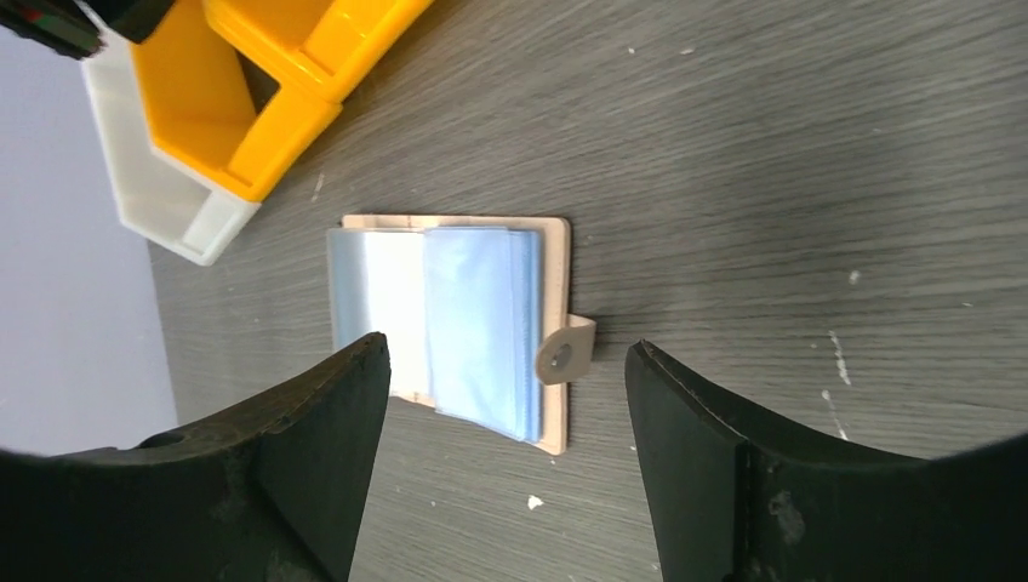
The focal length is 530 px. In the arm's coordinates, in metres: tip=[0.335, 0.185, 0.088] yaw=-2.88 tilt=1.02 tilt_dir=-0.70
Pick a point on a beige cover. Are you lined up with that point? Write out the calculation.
Beige cover: pixel (561, 358)
Going straight down, the gripper lands at: (637, 322)
Offset right in the image ≈ -0.024 m
Offset up in the image ≈ -0.015 m
Image right, in the arm's axes = (cos(yaw), sin(yaw)) = (cos(-2.88), sin(-2.88)) = (-0.966, -0.259)
Image up, in the arm's axes = (-sin(yaw), cos(yaw)) = (0.259, -0.966)
Move = offset right × image right + offset up × image up = -0.024 × (-0.966, -0.259) + (-0.015) × (0.259, -0.966) = (0.019, 0.021) m
Goal = tip + move = (0.335, 0.185) + (0.019, 0.021) = (0.354, 0.206) m
Length of the move = √(0.019² + 0.021²) = 0.028 m
Lined up (within 0.02 m)? 0.028 ≥ 0.02, so no
